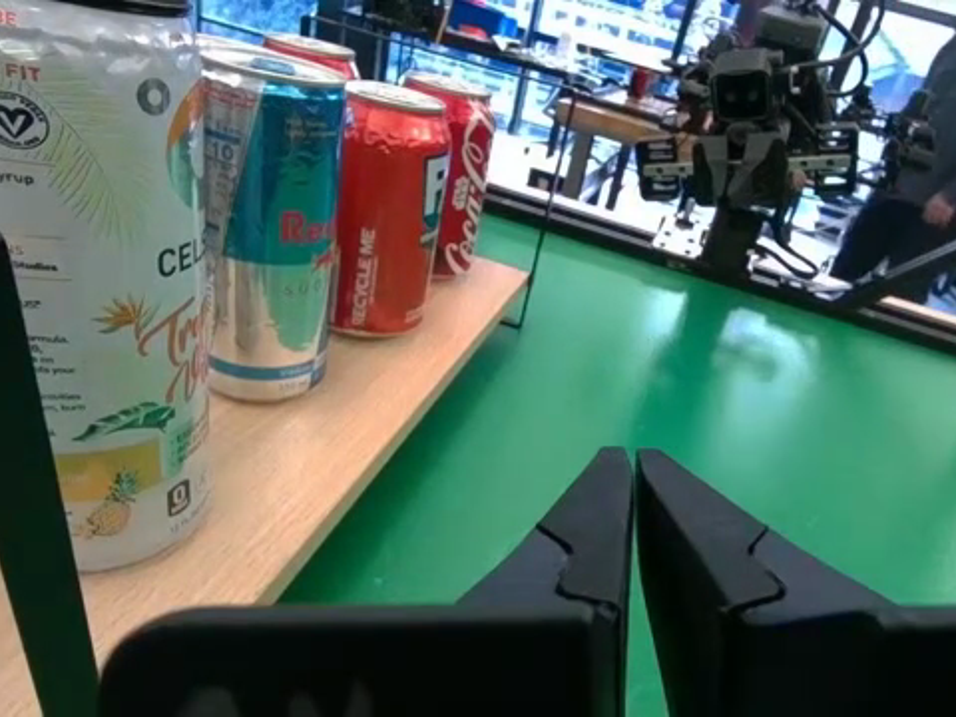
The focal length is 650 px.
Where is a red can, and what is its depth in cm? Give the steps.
Position in the image: (471, 118)
Edges: (446, 79), (472, 256)
Size in pixels = sqrt((472 - 446)**2 + (256 - 79)**2) = 179 px
Actual size ~ 11.4 cm
Depth = focal length * actual size / size in pixels = 650 * 11.4 / 179 = 41.4 cm
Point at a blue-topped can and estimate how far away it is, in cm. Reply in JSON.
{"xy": [275, 96], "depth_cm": 22.3}
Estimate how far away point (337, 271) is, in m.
0.323
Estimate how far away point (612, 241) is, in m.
0.772
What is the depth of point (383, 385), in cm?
31.5
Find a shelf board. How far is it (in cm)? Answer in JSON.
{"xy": [301, 449], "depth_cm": 25.8}
